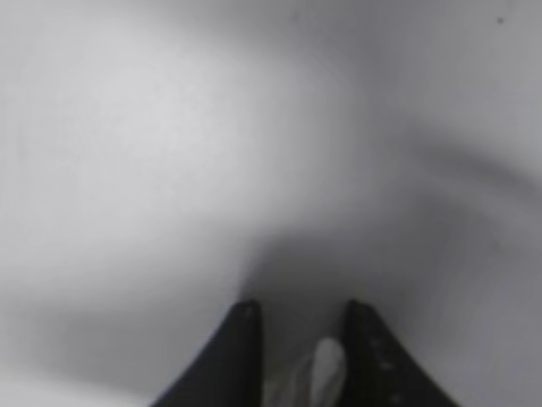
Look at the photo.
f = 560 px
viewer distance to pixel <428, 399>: 82 millimetres.
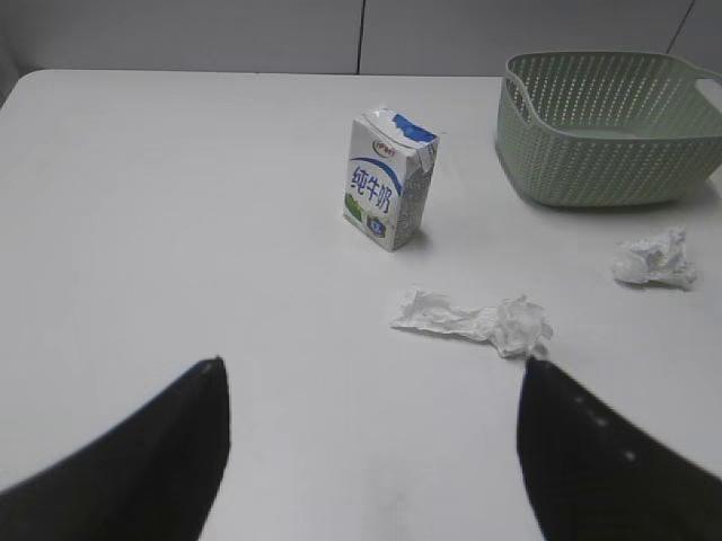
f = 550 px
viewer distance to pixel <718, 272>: 470 millimetres.
